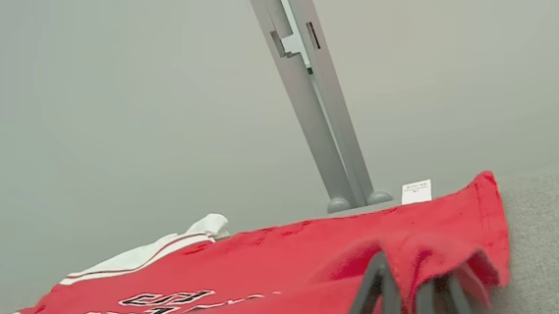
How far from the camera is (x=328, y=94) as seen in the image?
713 millimetres

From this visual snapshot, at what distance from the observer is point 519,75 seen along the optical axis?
0.62 m

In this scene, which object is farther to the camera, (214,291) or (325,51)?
(325,51)

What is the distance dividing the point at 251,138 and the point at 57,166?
34.1cm

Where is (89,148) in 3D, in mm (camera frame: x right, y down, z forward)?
(-296, -9, 865)

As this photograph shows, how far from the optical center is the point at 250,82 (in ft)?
2.45

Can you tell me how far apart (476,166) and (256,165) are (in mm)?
343

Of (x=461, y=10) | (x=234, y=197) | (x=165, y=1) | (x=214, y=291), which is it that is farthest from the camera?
(x=234, y=197)

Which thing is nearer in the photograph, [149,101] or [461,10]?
[461,10]

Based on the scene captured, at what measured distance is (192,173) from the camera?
83.4 cm

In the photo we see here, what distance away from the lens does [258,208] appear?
2.722 feet

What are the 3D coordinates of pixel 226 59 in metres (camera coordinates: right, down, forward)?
(-0.070, -0.136, 0.743)

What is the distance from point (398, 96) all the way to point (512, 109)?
0.16m

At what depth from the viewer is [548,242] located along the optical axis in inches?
11.20

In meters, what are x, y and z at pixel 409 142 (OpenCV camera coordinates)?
(0.189, -0.023, 0.706)

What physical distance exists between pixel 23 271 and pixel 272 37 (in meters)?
0.68

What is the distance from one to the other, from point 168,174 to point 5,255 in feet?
1.33

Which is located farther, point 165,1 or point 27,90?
point 27,90

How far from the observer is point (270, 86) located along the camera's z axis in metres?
0.74

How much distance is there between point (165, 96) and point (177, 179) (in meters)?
0.14

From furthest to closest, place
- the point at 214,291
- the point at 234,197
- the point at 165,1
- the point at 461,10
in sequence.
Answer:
the point at 234,197, the point at 165,1, the point at 461,10, the point at 214,291

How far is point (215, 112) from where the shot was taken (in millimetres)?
781

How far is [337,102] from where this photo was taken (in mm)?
714
